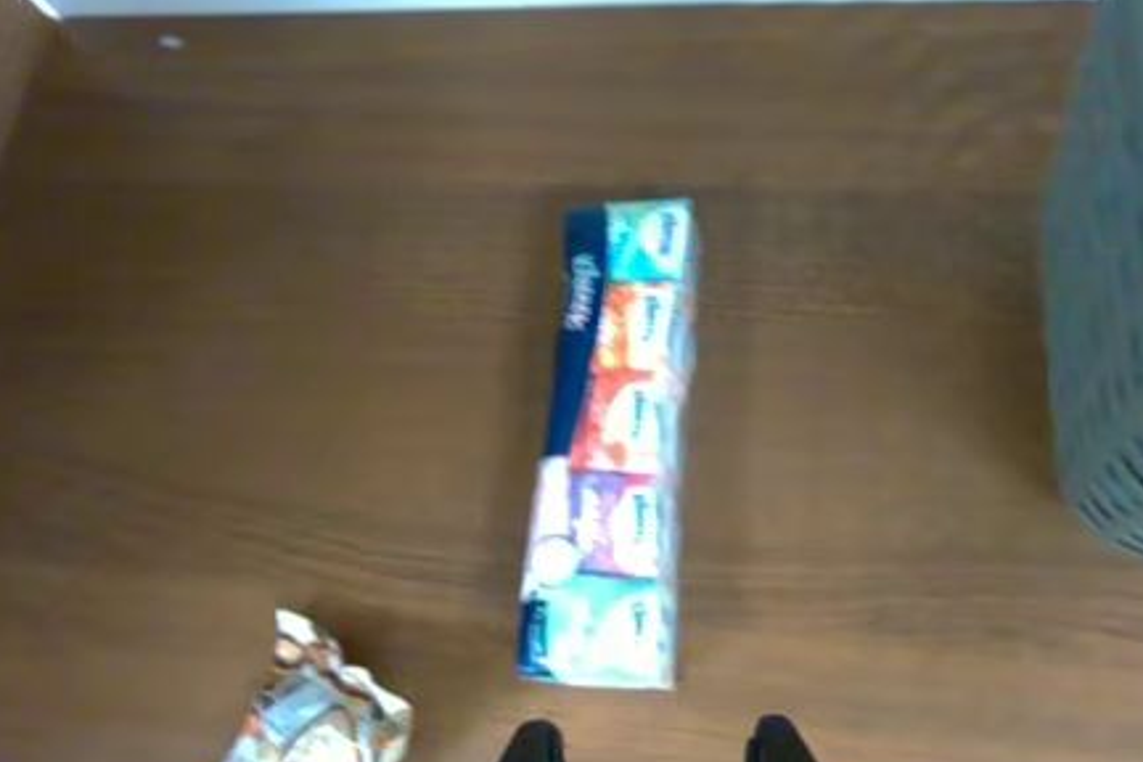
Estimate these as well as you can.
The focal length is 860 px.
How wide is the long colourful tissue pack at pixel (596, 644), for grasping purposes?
It measures about 7.3 cm.

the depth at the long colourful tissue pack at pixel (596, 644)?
Approximately 42.0 cm.

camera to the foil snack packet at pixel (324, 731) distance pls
That's 43.4 cm.

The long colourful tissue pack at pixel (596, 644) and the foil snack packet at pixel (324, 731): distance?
Somewhere around 14.9 cm.

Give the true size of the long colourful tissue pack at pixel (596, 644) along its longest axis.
around 26.4 cm

